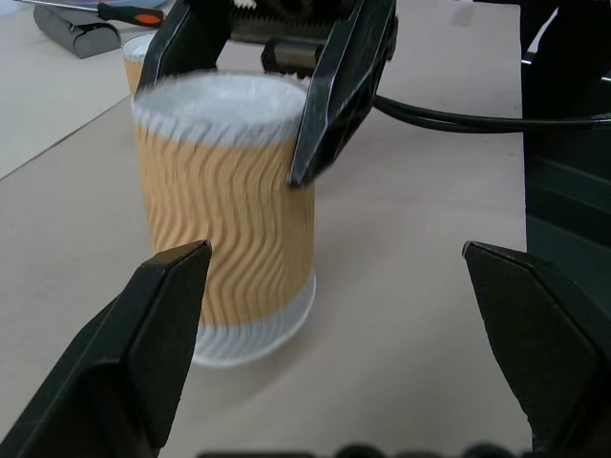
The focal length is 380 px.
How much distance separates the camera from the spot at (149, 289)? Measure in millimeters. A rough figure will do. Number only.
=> 69
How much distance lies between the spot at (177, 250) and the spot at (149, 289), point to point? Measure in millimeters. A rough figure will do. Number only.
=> 23
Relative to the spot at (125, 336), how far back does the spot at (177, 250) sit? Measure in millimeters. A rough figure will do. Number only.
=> 31
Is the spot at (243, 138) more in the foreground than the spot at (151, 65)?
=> yes
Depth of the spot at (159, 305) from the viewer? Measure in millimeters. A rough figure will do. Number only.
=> 68
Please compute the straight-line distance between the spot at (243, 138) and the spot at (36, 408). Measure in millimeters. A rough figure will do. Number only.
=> 73
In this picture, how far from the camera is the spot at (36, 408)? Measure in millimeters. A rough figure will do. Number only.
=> 53
